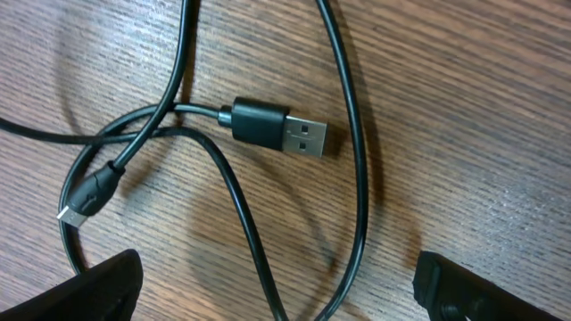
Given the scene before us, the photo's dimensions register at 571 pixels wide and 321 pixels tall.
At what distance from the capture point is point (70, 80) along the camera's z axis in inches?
4.12

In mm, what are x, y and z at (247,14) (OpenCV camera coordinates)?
(-11, -46, 91)

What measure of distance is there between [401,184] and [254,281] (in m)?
0.07

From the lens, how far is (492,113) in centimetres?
8.7

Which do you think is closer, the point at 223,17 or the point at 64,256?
the point at 223,17

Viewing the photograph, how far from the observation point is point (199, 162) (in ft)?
0.34

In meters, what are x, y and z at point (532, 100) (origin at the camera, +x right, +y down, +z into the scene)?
(0.074, -0.018, 0.085)

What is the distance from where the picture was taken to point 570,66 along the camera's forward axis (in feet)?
0.27

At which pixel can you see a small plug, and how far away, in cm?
(89, 193), 9.8 cm

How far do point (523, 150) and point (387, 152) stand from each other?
40 mm

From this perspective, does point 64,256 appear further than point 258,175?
Yes

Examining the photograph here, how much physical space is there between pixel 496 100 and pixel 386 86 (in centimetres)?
3.3

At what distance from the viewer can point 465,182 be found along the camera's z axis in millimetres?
93

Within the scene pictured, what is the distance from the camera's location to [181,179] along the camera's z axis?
107 mm

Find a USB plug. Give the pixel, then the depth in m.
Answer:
(285,129), 0.088 m

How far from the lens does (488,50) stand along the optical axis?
84 millimetres

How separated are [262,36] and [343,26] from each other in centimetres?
2.5

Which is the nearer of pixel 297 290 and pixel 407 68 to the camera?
pixel 407 68

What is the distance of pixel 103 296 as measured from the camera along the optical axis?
0.244 feet
